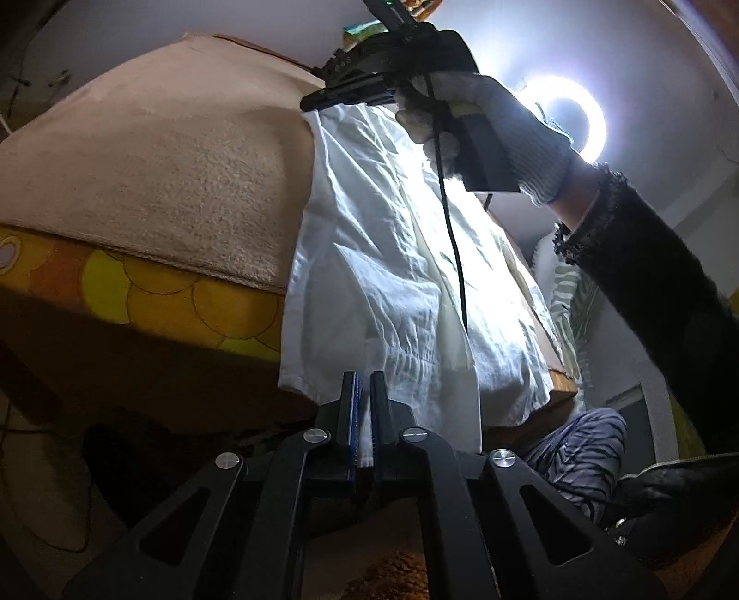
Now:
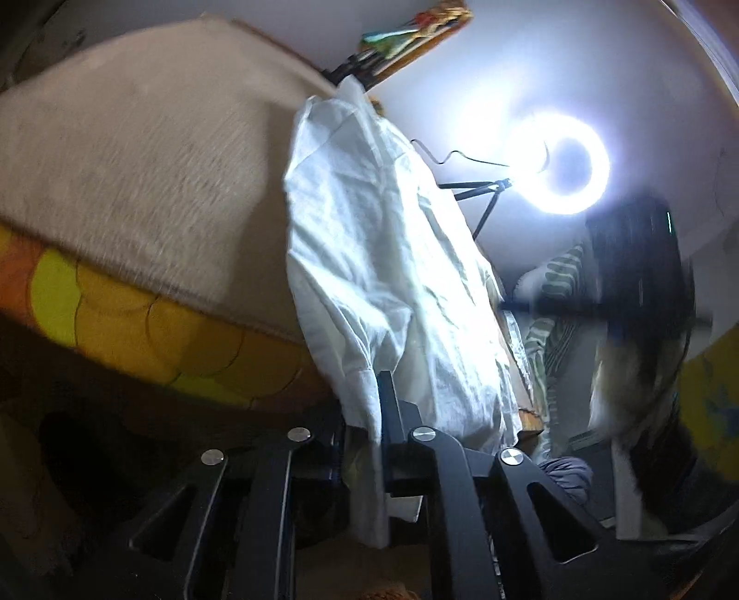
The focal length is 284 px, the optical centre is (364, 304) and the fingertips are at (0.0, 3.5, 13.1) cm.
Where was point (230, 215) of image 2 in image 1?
[252, 206]
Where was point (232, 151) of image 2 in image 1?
[243, 152]
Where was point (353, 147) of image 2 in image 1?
[358, 138]
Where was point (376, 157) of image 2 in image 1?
[379, 145]
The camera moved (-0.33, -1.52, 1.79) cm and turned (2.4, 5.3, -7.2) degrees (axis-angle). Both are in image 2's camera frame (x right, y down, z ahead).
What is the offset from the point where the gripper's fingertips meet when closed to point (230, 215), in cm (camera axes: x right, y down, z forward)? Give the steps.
Same point in image 1: (252, 206)
Lens distortion: too large to triangulate
Depth ≈ 13.3 cm
Right of the camera ≈ -7.1 cm
Down from the camera ≈ -4.7 cm
From the fingertips = (right, down, depth) - fingertips = (-7.1, -4.7, 13.3) - (0.0, 3.5, 13.1) = (-7.1, -8.2, 0.2) cm
Between the fingers? no
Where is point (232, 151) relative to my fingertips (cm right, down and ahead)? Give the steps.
Same point in image 1: (243, 152)
Lens distortion: too large to triangulate
Depth ≈ 15.1 cm
Right of the camera ≈ -8.7 cm
Down from the camera ≈ -10.0 cm
From the fingertips = (right, down, depth) - fingertips = (-8.7, -10.0, 15.1) - (0.0, 3.5, 13.1) = (-8.7, -13.5, 2.0) cm
Between the fingers? no
